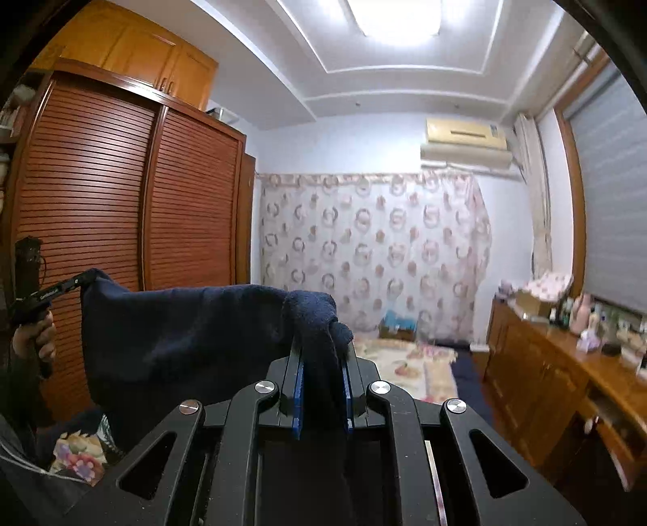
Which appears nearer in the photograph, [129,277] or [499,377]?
[129,277]

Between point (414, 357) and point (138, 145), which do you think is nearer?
point (138, 145)

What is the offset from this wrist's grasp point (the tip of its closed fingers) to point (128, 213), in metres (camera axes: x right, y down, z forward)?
(-0.840, -0.313, 0.691)

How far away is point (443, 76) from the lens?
1.32 metres

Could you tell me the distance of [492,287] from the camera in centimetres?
194.2

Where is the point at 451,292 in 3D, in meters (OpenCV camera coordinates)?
(1.144, 0.131, 2.065)

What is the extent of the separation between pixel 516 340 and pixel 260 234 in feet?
8.51

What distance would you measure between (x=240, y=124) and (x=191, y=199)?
162.1 centimetres

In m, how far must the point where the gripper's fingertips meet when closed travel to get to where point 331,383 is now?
0.04

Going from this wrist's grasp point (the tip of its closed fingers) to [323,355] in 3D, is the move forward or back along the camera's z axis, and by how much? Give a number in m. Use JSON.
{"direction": "back", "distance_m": 0.037}

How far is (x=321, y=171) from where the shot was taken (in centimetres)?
234.7

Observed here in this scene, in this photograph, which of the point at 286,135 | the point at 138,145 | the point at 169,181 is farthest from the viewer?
the point at 286,135

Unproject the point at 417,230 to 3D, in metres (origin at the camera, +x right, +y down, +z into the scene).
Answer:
(0.842, -0.427, 2.132)

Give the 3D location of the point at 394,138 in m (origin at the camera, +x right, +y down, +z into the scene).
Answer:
(0.669, -1.322, 2.071)

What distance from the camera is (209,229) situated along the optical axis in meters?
1.35

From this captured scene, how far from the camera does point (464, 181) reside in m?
1.91

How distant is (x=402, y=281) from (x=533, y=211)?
1399 mm

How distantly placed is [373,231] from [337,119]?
1241mm

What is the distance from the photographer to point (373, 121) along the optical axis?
6.925 feet

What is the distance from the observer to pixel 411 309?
2226 millimetres

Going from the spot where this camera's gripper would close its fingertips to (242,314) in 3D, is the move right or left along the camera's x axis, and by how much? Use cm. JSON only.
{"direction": "left", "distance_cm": 4.4}

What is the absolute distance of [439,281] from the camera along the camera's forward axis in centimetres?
210.6

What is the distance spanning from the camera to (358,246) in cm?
233.0

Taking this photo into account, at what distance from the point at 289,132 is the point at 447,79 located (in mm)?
1719

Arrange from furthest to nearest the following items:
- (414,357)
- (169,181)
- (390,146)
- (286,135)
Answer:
1. (286,135)
2. (390,146)
3. (414,357)
4. (169,181)

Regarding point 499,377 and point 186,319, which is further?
point 499,377

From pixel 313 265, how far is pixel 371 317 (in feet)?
2.48
